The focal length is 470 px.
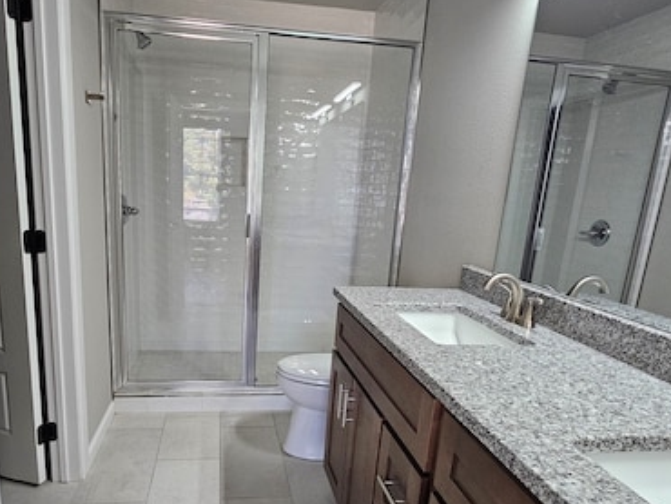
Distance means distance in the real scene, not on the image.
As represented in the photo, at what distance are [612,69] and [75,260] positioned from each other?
1927 mm

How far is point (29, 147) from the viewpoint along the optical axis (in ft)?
5.41

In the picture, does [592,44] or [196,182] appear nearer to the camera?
[592,44]

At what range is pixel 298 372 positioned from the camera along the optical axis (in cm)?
218

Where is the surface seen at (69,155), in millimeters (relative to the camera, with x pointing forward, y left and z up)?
(1742, 1015, 358)

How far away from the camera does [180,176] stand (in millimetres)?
3223

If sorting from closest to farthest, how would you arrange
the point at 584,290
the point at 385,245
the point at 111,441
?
the point at 584,290 → the point at 111,441 → the point at 385,245

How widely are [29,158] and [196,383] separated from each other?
1557 millimetres

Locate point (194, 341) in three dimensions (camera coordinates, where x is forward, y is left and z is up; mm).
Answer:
(3335, 1057, -678)

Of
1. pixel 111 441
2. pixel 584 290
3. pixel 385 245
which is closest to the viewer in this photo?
pixel 584 290

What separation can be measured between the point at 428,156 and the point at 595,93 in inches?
35.4

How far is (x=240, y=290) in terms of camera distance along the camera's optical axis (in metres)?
3.40

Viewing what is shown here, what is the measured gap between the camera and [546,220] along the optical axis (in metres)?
1.79

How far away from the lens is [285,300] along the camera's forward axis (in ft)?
11.5

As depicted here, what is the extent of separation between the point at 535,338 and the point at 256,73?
2.14 m

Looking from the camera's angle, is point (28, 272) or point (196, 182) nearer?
point (28, 272)

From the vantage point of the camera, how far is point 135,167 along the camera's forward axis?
3.10m

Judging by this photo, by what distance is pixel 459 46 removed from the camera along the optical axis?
2273 millimetres

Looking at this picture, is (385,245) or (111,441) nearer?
(111,441)

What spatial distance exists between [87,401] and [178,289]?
1.42 meters

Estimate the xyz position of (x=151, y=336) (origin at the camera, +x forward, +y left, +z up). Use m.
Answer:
(3.24, 1.35, -0.62)

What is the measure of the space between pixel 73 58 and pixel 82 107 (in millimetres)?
199

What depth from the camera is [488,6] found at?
210 cm
